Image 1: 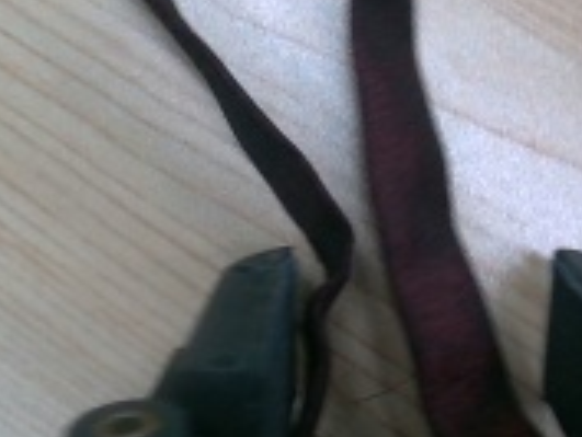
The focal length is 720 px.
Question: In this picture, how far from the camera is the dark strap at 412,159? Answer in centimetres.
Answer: The camera is 10.8 cm from the dark strap at 412,159.

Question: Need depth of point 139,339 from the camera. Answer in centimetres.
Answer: Depth: 11.2 cm.

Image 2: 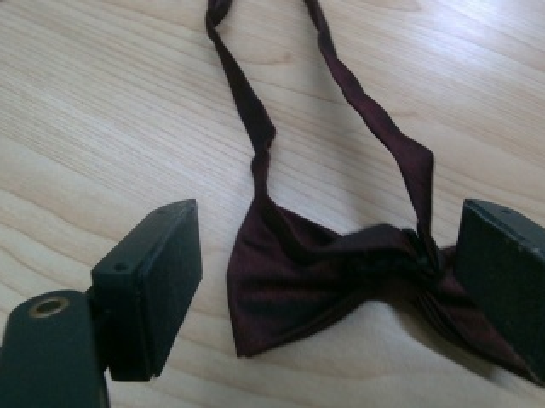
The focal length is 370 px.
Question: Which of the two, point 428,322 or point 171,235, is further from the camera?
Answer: My answer is point 428,322.

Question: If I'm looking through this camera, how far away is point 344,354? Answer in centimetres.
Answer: About 13.8 cm.

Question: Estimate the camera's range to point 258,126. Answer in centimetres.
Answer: It's 16.4 cm away.

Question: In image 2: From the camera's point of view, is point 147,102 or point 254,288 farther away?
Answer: Point 147,102 is further away.

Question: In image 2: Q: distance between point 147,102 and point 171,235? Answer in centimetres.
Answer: My estimate is 10.5 cm.

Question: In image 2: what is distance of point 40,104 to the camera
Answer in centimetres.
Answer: Looks like 16.7 cm.

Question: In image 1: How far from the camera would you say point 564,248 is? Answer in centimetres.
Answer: 10.7 cm, roughly.

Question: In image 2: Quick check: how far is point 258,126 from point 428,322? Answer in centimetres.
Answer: Around 10.7 cm, point to point.

